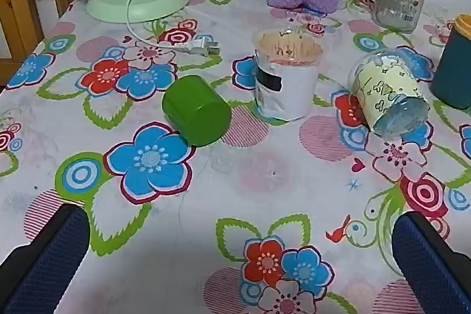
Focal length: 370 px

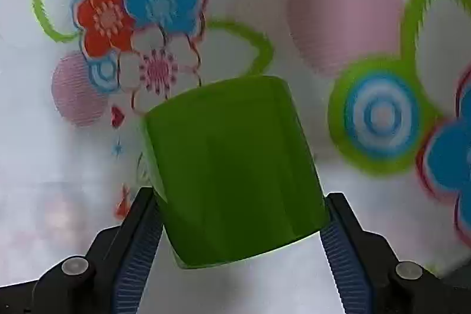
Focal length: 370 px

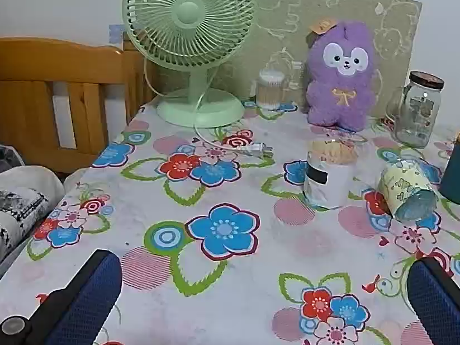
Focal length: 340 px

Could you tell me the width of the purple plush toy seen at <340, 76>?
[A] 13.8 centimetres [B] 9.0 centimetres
[A] 13.8 centimetres
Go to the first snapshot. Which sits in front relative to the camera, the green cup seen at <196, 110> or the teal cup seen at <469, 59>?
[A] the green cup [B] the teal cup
[A] the green cup
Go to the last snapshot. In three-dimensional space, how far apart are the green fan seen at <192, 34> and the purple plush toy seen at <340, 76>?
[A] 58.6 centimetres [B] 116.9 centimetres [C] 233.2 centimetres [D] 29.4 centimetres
[D] 29.4 centimetres
